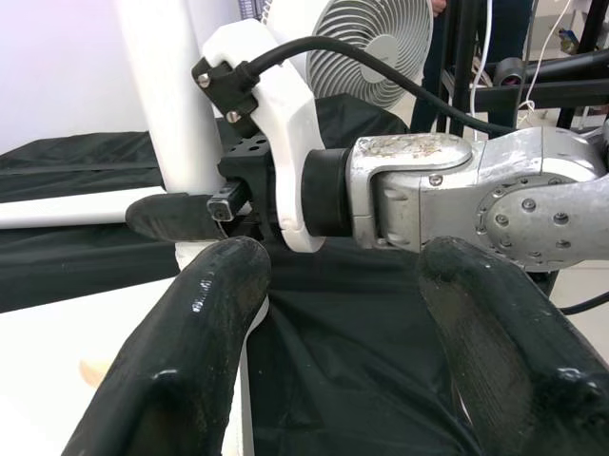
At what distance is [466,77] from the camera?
72.5 cm

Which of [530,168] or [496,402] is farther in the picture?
[530,168]

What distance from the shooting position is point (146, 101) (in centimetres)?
20.5

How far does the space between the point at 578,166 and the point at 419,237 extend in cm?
6.9

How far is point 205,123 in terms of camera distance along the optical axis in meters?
0.209

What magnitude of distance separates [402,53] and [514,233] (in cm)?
60.7

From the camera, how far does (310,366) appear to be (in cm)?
25.0

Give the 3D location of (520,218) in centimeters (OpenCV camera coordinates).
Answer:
(9.1, -0.2, 15.8)

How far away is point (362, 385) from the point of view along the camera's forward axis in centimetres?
23.5

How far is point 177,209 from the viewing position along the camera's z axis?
0.698ft

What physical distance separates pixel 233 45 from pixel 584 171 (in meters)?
0.154

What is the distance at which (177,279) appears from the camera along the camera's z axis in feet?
0.261

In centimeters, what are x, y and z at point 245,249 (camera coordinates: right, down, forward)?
(-1.4, 0.7, 9.5)

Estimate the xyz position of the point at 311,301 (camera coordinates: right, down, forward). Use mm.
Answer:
(6, 62, 300)

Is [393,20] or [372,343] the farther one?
[393,20]

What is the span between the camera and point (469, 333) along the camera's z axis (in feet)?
0.242

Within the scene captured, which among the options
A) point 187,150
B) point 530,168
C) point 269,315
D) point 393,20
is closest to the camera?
point 530,168

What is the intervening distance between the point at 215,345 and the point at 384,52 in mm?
688

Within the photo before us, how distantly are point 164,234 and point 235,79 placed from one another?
108mm

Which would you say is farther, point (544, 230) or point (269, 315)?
point (269, 315)

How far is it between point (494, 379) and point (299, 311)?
234mm

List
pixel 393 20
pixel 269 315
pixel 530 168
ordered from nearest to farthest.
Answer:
1. pixel 530 168
2. pixel 269 315
3. pixel 393 20

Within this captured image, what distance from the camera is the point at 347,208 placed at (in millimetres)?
189
